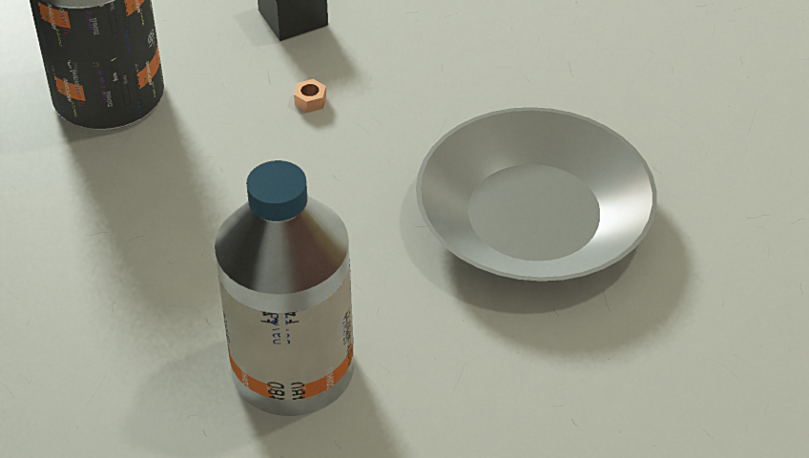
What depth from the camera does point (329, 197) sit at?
99.5 centimetres

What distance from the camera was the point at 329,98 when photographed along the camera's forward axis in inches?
41.57

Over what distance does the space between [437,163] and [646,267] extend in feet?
0.470

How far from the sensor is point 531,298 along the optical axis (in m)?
0.939

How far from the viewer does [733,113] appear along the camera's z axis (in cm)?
104.5

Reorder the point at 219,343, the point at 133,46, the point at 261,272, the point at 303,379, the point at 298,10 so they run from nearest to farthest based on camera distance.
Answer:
the point at 261,272, the point at 303,379, the point at 219,343, the point at 133,46, the point at 298,10

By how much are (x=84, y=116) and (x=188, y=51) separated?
10.0cm

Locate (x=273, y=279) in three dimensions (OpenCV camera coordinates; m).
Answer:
(-0.066, 0.025, 0.804)

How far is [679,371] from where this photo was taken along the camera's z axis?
90.2 centimetres

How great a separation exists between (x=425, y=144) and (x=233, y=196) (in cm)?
12.9

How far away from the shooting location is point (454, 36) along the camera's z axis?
1.098 meters

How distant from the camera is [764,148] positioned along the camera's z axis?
102.3 centimetres

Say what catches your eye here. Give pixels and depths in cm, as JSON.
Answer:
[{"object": "plate", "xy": [536, 194], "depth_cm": 99.1}]

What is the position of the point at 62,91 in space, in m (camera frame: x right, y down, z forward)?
(-0.218, -0.088, 1.015)

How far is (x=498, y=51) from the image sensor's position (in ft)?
3.568

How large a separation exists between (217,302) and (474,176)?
182 millimetres

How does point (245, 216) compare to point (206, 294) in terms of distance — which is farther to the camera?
point (206, 294)

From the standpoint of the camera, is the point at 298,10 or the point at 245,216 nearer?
the point at 245,216
